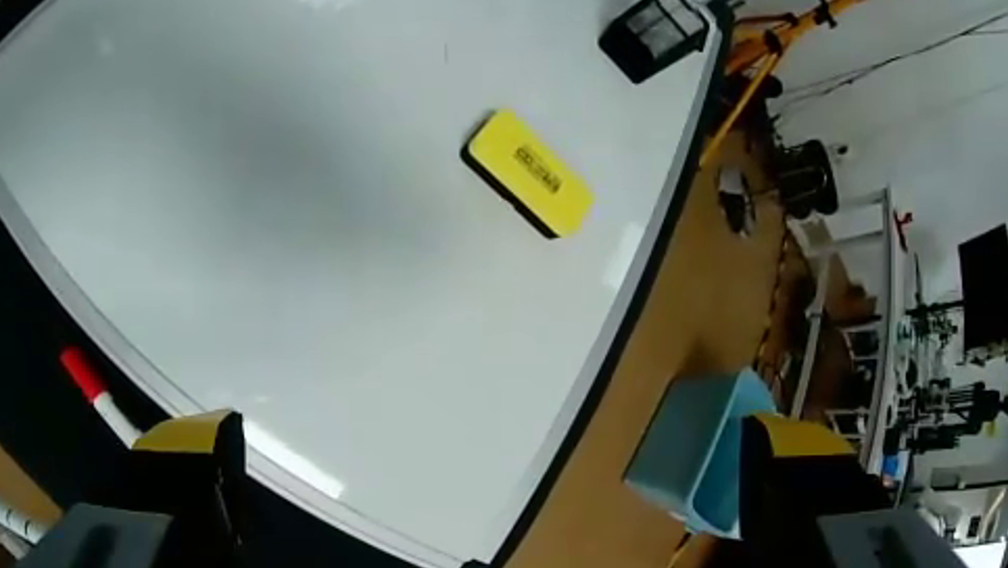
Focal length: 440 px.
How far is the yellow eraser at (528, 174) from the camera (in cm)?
35.1
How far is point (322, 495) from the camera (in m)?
0.237
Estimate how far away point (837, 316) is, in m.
2.593
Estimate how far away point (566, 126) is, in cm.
40.9
